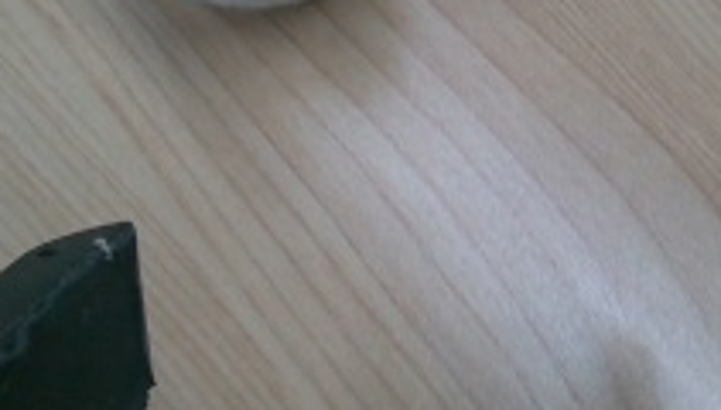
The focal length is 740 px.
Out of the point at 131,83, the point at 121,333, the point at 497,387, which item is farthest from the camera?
the point at 131,83

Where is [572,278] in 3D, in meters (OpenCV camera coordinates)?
(0.040, 0.014, 0.136)

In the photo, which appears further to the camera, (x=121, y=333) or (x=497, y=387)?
(x=497, y=387)

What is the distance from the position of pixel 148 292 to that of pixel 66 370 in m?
0.066

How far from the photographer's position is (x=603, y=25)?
0.152 meters

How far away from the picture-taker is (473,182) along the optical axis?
14.3 cm

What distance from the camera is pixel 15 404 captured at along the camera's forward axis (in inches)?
2.65

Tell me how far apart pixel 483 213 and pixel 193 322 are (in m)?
0.058

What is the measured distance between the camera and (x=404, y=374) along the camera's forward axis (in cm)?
13.3

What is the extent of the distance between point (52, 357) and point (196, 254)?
7.0 centimetres

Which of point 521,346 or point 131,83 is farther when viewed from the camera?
point 131,83

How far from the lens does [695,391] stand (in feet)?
0.424

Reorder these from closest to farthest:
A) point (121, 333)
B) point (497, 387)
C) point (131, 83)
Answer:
point (121, 333) < point (497, 387) < point (131, 83)

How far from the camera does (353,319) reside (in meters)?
0.137

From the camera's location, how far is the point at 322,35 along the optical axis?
15.4 centimetres

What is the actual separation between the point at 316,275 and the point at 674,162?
0.241ft

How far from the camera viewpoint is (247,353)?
5.36 inches

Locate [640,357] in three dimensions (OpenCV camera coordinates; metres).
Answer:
(0.051, 0.028, 0.132)

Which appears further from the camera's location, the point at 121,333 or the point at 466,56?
the point at 466,56

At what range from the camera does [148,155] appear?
14.9 centimetres

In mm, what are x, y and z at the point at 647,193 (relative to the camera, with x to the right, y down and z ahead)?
(56, -2, 141)

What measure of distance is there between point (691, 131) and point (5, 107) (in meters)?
0.137
